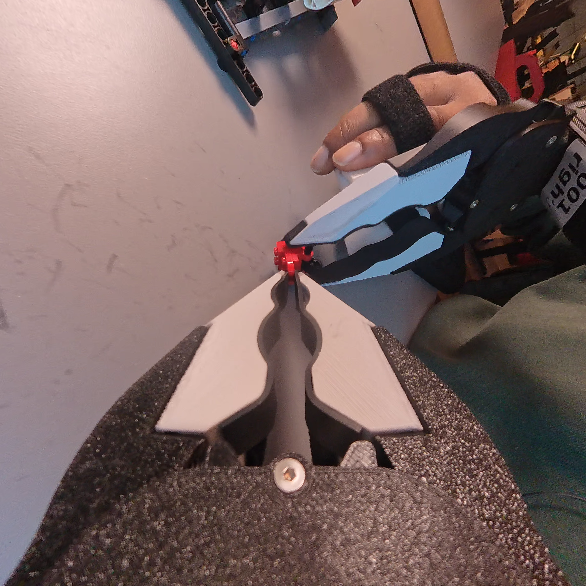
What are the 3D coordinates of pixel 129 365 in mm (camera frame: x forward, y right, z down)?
(115, -69, 31)

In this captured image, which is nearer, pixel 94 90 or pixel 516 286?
pixel 94 90

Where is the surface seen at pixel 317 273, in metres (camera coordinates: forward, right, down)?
(0.176, 0.016, -0.012)

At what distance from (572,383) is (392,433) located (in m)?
0.202

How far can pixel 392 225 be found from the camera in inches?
7.63

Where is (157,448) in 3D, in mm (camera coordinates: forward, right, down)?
(59, -30, 35)

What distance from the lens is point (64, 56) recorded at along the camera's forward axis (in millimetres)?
119

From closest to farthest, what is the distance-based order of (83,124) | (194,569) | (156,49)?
(194,569) < (83,124) < (156,49)

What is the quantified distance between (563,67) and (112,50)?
18.335 ft

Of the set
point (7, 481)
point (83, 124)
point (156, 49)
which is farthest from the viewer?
point (156, 49)

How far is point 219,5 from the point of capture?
159 millimetres

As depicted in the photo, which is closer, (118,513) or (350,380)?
(118,513)

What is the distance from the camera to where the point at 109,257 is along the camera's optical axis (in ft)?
0.385

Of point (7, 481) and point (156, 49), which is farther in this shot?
point (156, 49)

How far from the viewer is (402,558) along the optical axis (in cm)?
4.0

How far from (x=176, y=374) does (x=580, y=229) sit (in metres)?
0.209

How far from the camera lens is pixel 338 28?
0.276 m

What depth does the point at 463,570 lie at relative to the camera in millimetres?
39

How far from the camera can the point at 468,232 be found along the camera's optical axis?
0.186 metres

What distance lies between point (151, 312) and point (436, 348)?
0.249 metres

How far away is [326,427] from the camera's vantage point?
0.070m

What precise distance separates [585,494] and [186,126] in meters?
0.303

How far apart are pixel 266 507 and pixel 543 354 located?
24.4cm
